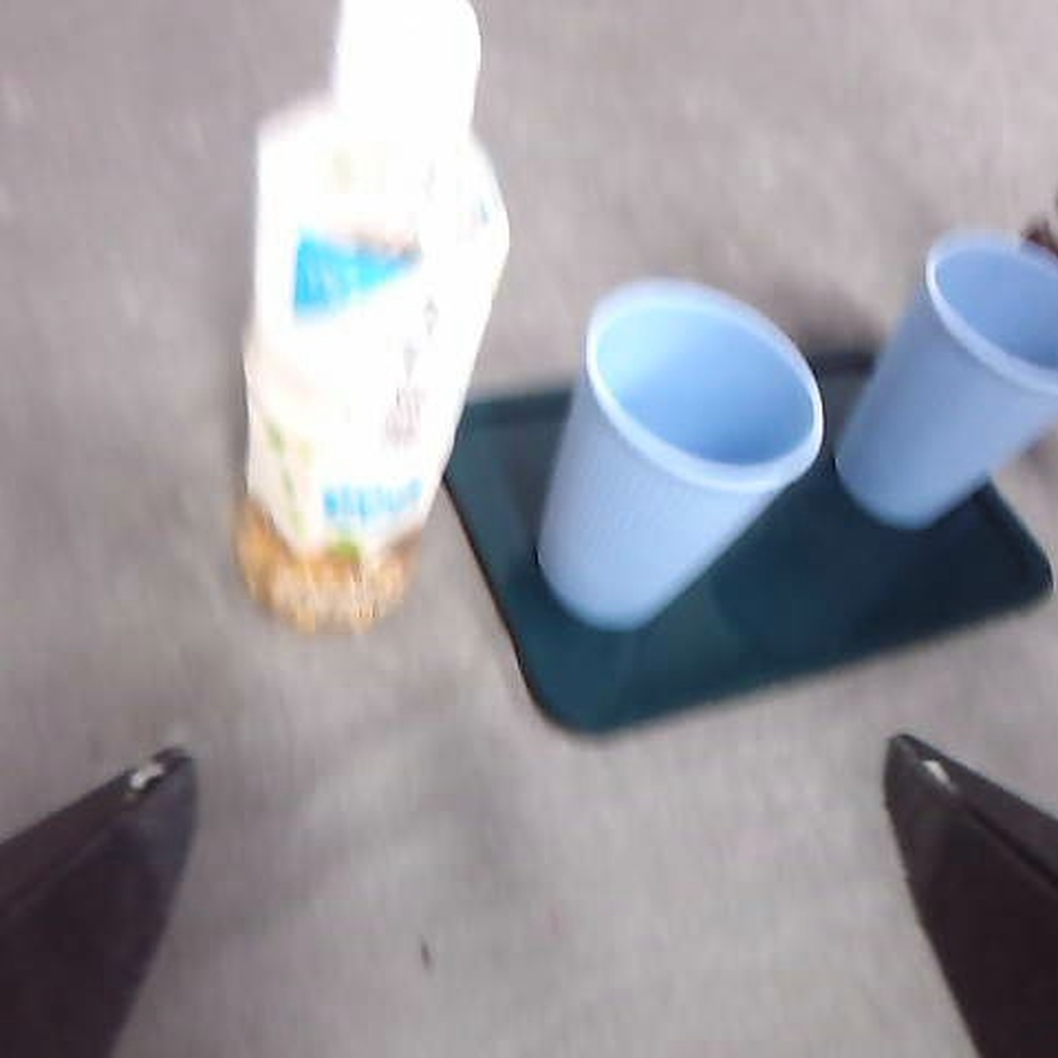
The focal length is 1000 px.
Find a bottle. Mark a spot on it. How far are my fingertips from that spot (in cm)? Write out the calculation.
Where the fingertips would meet: pixel (551, 770), depth ≈ 12.3 cm
Bottle: pixel (382, 221), depth ≈ 24.6 cm
Ahead = object depth - fingertip depth = 24.6 - 12.3 = 12.3 cm
Right of the fingertips ≈ -4.0 cm
Down from the fingertips ≈ -10.6 cm
Straight-line distance = √(ahead² + right² + down²) = √(12.3² + (-4.0)² + (-10.6)²) = 16.7 cm
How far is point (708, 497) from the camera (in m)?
0.310
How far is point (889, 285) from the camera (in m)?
0.582
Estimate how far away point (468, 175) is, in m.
0.248
